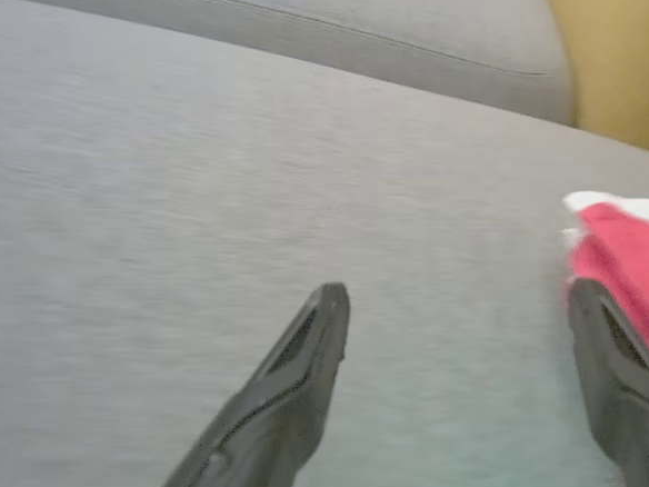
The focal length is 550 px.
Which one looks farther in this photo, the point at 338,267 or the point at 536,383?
the point at 338,267

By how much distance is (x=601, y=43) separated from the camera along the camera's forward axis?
0.47 m

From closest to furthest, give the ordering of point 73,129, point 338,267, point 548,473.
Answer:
point 548,473
point 338,267
point 73,129

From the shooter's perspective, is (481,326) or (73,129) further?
(73,129)

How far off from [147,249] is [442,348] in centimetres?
10.5

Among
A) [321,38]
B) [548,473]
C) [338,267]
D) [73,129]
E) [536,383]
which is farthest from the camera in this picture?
[321,38]

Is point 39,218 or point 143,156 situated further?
point 143,156

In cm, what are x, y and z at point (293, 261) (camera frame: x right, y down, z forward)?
(-1.0, 0.7, 20.5)

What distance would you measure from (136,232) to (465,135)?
173 mm

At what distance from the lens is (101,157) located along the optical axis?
22.9 centimetres

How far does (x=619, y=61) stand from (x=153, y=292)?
0.44 metres

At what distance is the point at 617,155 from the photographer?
313mm

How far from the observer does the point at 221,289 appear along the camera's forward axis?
191 millimetres

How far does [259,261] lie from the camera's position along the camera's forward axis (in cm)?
20.2

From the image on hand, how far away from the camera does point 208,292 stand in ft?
0.62

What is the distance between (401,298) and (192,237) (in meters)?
0.08

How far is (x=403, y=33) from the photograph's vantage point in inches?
18.43

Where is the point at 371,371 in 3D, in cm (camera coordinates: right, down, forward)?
(1.5, 4.1, 17.6)

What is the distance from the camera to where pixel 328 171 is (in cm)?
24.6

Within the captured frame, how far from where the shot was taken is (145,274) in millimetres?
192

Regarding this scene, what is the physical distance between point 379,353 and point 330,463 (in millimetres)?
40

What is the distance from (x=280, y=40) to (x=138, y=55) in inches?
7.79

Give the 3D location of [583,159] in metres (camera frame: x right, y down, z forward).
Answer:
(0.151, -0.050, 0.299)
